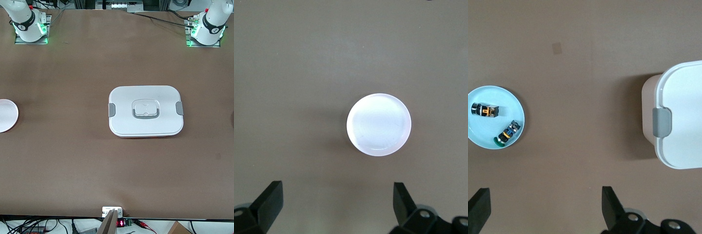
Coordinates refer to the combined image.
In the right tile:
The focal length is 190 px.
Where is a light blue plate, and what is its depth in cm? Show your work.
Location: (474, 129)
Edges: (492, 86), (492, 149)
Apparent size = 149 - 86 = 63 px
Real size ≈ 18.5 cm
Distance from the camera = focal length * real size / apparent size = 190 * 18.5 / 63 = 55.8 cm
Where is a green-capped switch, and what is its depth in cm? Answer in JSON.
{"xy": [506, 135], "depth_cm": 52.8}
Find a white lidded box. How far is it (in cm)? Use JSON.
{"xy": [684, 114], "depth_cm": 40.0}
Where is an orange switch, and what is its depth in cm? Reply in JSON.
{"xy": [486, 110], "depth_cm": 51.5}
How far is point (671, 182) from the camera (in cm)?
59.8
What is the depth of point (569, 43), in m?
0.517
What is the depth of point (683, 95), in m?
0.392
